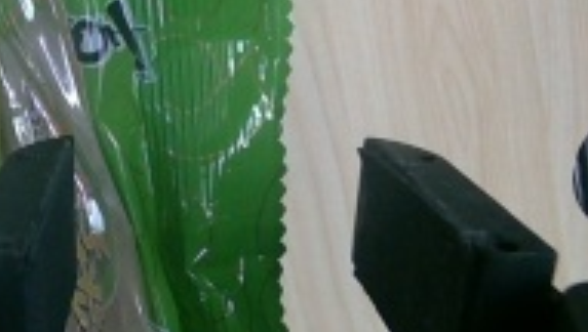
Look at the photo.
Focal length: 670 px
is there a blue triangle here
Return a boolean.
false
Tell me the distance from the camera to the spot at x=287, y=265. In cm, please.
27.0 cm
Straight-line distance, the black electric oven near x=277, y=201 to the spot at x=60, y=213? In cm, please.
not in the image
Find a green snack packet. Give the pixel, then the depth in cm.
x=186, y=87, 9.2 cm
